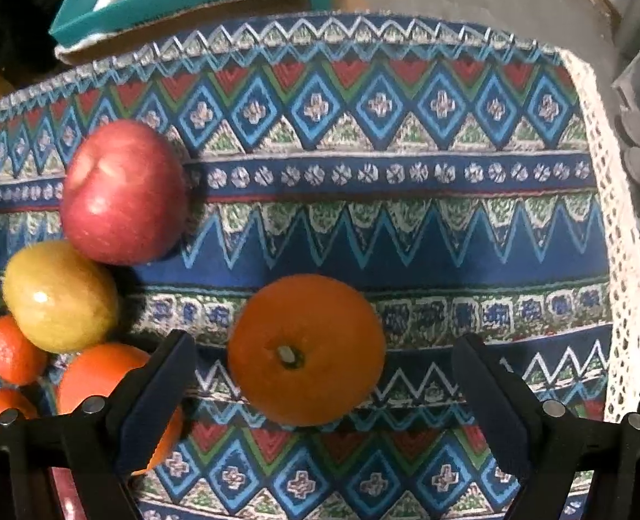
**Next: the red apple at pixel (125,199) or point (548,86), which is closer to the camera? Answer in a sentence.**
Of point (548,86) and the red apple at pixel (125,199), the one nearer the lens is the red apple at pixel (125,199).

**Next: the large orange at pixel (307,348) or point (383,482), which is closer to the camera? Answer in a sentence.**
Of point (383,482) and the large orange at pixel (307,348), the one nearer the lens is the large orange at pixel (307,348).

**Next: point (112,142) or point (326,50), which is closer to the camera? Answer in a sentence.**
Of point (326,50) and point (112,142), the one nearer the lens is point (112,142).

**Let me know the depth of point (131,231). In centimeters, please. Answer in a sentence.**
Point (131,231) sits 13.1 centimetres from the camera.

